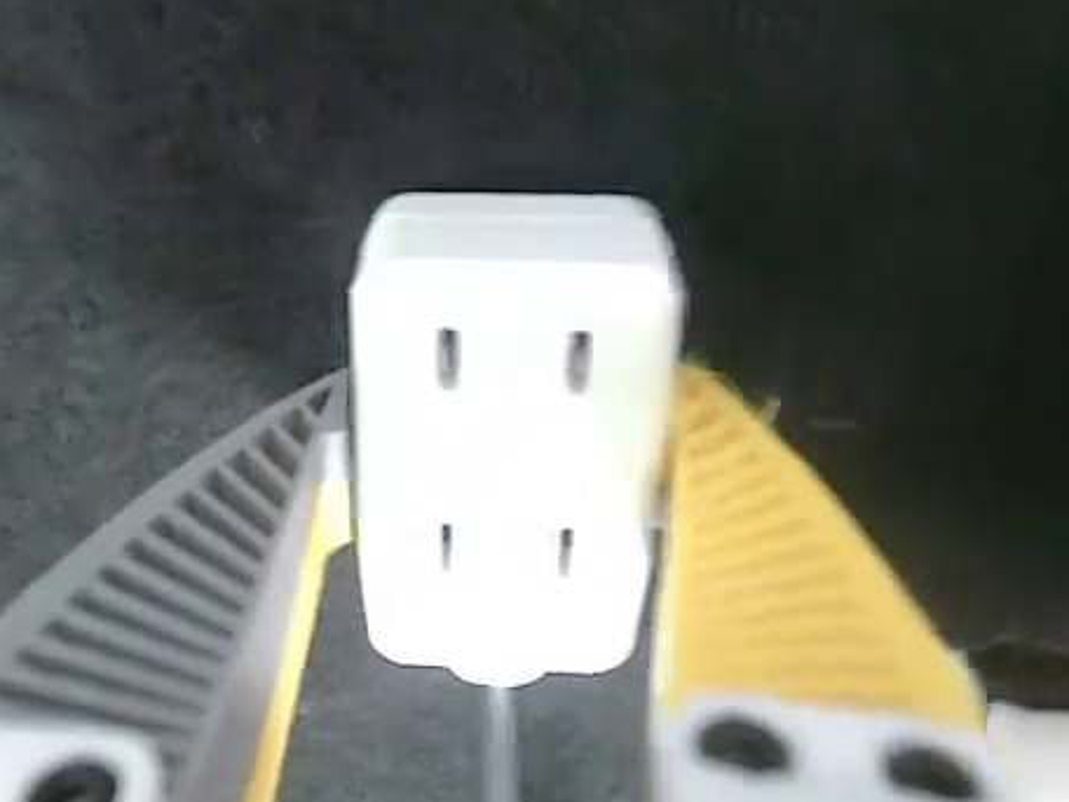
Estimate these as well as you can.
Question: I'm about to grab the white plug located at (514, 320). How wide is it?
Answer: Something like 3.0cm.

Question: So how long's the white plug located at (514, 320)?
Answer: Maybe 5.5cm.

Question: what depth is the white plug located at (514, 320) at
Answer: Estimated at 10.0cm.

